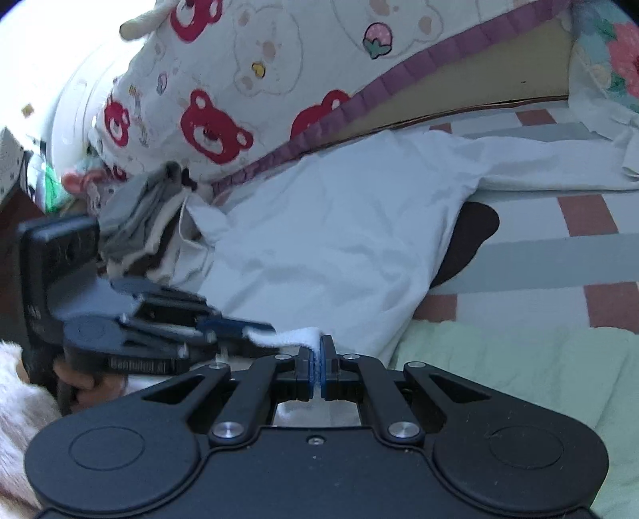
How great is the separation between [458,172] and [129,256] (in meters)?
0.733

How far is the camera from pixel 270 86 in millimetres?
594

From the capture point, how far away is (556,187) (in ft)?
0.869

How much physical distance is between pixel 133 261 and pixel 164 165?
267 millimetres

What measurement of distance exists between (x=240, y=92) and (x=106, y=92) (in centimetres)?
120.2

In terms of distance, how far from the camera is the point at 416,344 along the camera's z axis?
243 millimetres

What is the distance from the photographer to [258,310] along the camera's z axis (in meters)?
0.399

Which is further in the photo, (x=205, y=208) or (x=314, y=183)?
(x=205, y=208)

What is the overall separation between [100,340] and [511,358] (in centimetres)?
28.7

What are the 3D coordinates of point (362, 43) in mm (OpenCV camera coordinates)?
(95, -456, 450)

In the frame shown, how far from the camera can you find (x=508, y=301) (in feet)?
0.778

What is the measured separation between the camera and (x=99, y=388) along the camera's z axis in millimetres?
163

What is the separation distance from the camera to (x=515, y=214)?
0.942 ft

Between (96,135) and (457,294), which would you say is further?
(96,135)

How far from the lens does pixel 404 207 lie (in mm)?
379

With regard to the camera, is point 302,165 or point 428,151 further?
point 302,165

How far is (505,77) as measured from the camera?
15.45 inches

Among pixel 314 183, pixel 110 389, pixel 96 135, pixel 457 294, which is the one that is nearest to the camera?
pixel 110 389

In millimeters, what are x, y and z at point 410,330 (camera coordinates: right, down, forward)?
(88, 52, 259)

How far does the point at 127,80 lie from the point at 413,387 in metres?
1.166

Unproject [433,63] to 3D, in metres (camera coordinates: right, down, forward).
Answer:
(0.224, -0.397, 0.423)

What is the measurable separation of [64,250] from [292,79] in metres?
0.605

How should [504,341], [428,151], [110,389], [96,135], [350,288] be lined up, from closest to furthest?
1. [110,389]
2. [504,341]
3. [350,288]
4. [428,151]
5. [96,135]
